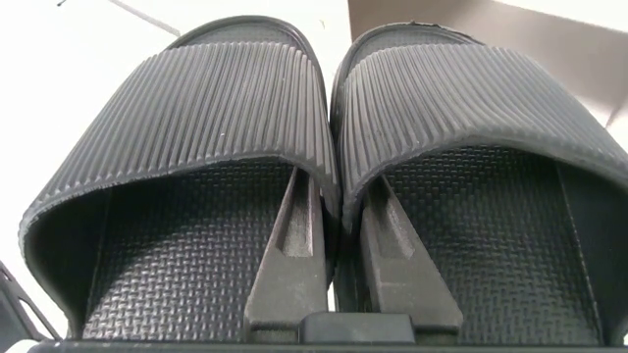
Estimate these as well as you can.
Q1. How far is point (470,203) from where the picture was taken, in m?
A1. 0.121 metres.

